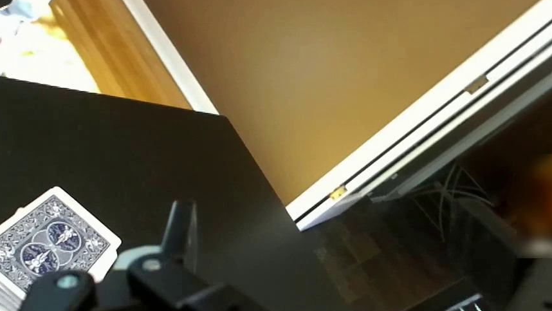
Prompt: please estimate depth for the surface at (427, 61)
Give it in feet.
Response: 7.1 feet

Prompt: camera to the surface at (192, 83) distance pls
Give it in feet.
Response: 8.8 feet

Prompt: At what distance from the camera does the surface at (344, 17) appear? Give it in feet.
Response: 7.5 feet

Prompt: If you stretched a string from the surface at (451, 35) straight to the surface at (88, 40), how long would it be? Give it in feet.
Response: 5.5 feet

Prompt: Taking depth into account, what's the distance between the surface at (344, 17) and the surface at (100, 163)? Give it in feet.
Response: 6.8 feet

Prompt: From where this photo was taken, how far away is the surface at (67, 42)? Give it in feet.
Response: 6.8 feet

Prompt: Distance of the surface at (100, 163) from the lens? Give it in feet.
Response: 1.3 feet

